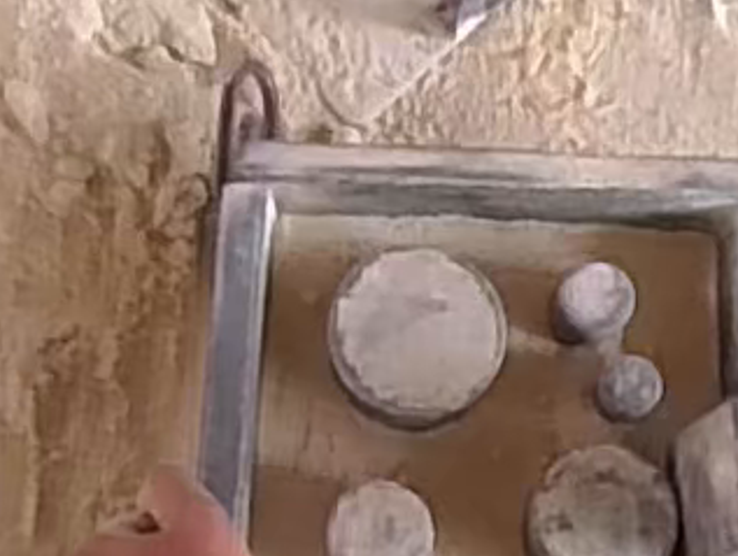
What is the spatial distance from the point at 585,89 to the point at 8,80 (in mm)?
303

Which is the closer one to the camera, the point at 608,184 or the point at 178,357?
the point at 608,184

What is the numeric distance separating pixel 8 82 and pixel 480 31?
24.9 cm

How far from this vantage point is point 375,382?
56.9cm

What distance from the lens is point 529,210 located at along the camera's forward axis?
23.73 inches

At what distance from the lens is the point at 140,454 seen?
0.680 m

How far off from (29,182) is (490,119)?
0.799 feet

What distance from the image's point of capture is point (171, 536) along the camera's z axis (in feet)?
1.748

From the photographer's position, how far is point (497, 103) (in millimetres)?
735

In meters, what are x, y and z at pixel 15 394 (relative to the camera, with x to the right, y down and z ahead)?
(-0.176, 0.058, 0.681)

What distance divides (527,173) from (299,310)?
11.9 cm

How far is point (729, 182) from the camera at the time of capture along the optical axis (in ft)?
1.939

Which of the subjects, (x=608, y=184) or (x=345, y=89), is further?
(x=345, y=89)

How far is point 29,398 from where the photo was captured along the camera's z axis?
0.680 meters

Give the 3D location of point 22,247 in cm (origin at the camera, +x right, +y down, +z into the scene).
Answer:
(-17.8, -1.6, 70.3)

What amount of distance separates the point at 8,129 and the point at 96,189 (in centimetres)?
5.4

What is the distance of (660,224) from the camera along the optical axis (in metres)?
0.613

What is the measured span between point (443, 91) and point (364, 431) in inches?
8.40

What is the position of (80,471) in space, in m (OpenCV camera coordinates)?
(-0.142, 0.095, 0.676)

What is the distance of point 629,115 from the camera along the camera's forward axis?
0.738 metres
